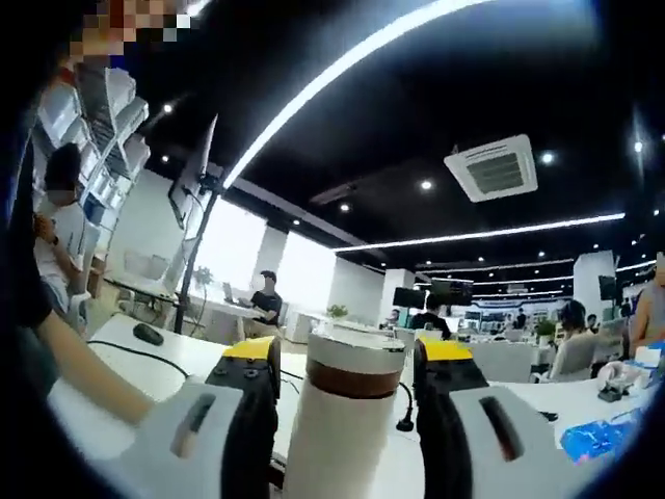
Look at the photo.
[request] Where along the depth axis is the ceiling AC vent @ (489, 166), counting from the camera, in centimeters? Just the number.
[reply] 189.6
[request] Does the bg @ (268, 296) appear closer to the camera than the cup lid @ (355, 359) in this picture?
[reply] no
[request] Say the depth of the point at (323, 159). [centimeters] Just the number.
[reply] 292.4
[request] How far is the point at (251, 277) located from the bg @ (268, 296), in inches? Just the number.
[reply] 85.5
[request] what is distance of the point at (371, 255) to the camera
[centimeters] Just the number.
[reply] 594.8
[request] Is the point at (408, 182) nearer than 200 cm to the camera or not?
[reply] no
